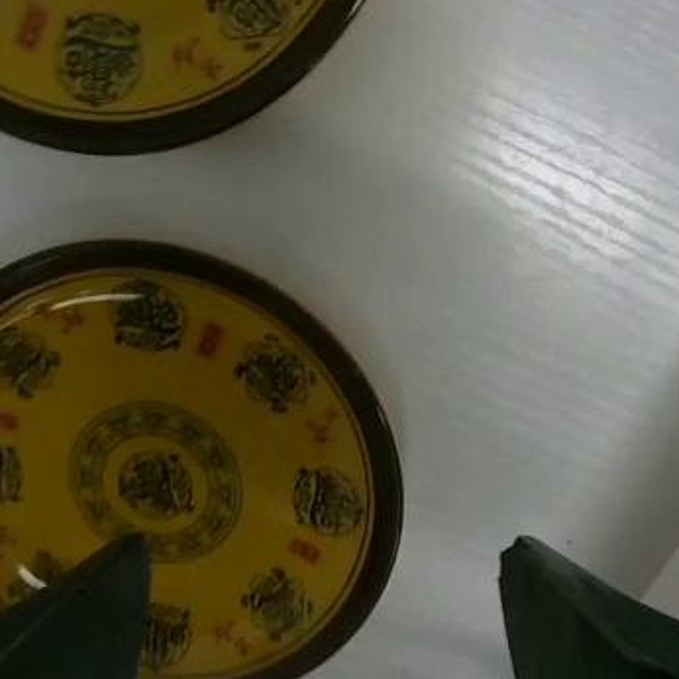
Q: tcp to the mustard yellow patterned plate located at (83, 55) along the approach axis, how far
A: 0.120 metres
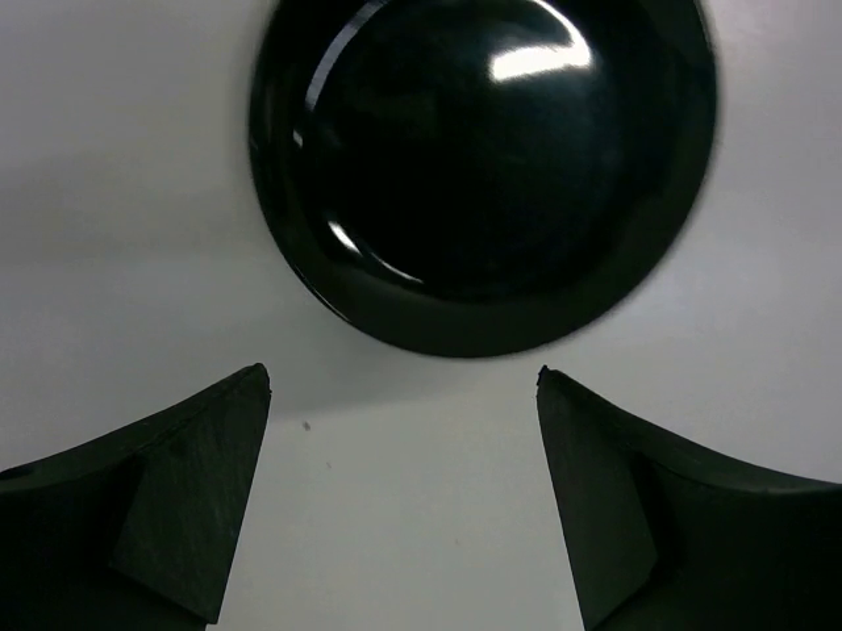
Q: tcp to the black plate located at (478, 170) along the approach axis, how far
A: 0.067 metres
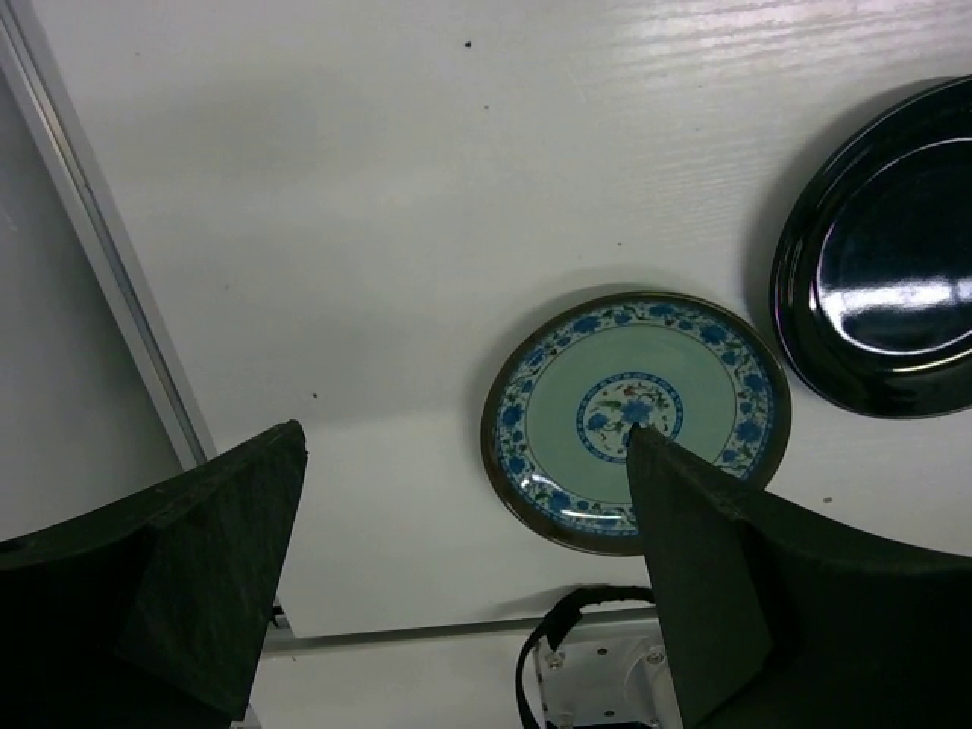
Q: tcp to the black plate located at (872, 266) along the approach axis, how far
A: 0.119 metres
